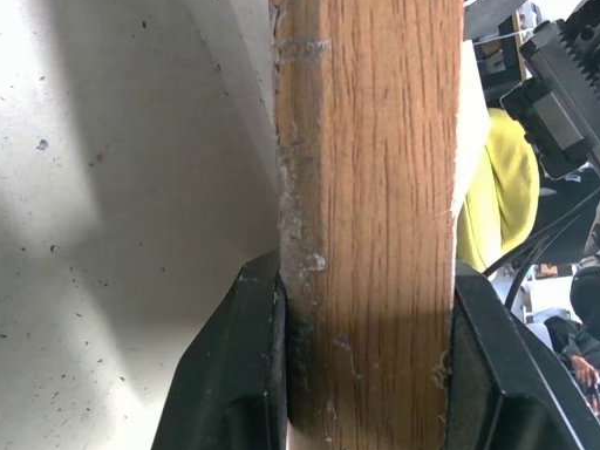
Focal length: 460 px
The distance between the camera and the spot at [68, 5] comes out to 10.6 cm.
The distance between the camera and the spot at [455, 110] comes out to 6.5 cm.
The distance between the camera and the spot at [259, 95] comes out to 16.3 cm.
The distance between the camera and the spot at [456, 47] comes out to 6.4 cm.
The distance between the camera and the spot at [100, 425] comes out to 10.0 cm.
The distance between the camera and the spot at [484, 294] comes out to 7.3 cm.
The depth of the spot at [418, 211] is 6.6 cm.
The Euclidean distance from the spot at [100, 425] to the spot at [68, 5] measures 9.4 cm.
